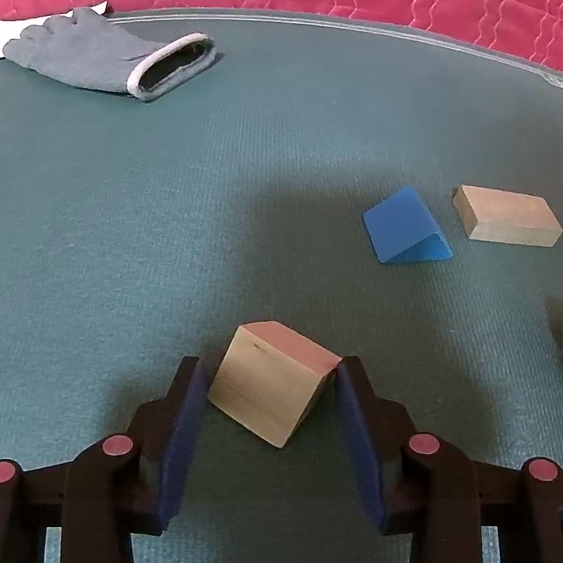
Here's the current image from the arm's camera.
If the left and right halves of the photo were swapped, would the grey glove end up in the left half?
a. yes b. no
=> b
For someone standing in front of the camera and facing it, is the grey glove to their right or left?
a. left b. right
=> b
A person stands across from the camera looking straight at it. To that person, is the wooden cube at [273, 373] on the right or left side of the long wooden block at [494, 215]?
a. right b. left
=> a
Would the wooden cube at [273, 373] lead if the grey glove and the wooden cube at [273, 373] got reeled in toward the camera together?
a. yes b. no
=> a
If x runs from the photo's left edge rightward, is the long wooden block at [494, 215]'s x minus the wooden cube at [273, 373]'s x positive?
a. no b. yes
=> b
